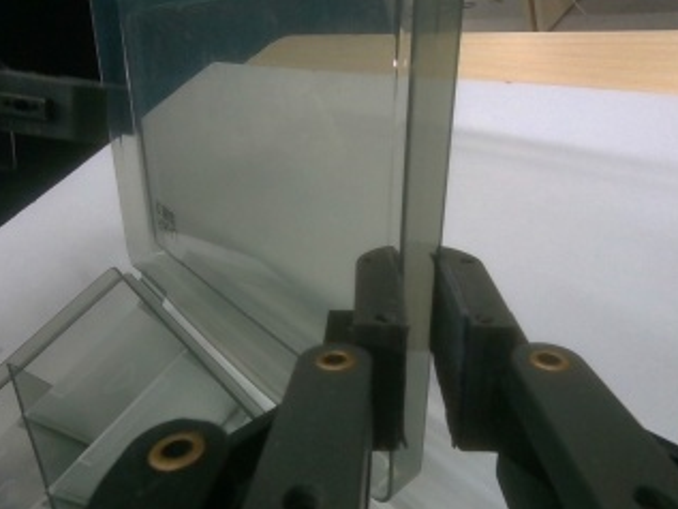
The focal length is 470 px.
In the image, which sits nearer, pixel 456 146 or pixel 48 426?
pixel 48 426

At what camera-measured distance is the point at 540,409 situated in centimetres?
5.7

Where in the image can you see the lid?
(272,159)

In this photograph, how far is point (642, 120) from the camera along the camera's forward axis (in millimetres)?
215

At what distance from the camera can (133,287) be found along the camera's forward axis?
0.757 ft

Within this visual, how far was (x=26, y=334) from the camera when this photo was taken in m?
0.322

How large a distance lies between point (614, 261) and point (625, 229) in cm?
1.7

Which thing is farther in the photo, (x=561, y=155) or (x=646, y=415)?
(x=561, y=155)

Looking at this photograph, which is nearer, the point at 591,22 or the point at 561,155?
the point at 561,155

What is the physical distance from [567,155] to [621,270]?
76 mm

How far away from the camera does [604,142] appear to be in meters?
0.217

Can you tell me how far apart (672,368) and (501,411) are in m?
0.107

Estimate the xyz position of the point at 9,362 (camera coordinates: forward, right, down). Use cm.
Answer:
(23.1, -15.6, 5.1)

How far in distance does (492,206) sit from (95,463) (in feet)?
0.637

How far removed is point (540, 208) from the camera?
0.681ft

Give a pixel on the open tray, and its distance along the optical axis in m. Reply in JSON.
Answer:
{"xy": [101, 373], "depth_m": 0.211}

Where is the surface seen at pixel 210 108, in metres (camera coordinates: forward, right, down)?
(0.179, -0.048, -0.055)

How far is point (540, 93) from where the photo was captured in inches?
10.39

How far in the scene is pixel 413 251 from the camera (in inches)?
3.47
